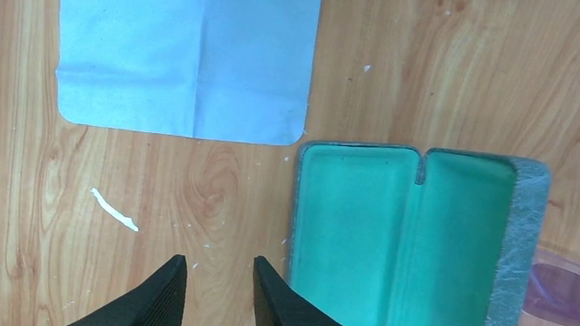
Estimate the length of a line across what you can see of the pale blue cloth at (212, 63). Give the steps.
Actual size ~ 13.2 cm
Edges: (61, 54), (310, 69)
Apparent size = sqrt((310 - 61)**2 + (69 - 54)**2) = 249 px
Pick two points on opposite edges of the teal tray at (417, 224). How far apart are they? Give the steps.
Actual size ~ 11.5 cm
Edges: (293, 232), (534, 253)
Apparent size = sqrt((534 - 293)**2 + (253 - 232)**2) = 242 px
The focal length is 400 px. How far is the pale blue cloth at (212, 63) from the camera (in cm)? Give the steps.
Distance = focal length * actual size / apparent size = 400 * 13.2 / 249 = 21.2 cm
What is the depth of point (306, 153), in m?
0.22
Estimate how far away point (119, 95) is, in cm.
21.5
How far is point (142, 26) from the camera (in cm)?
20.7
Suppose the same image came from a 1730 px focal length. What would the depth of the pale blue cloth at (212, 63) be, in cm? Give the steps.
Distance = focal length * actual size / apparent size = 1730 * 13.2 / 249 = 91.7 cm
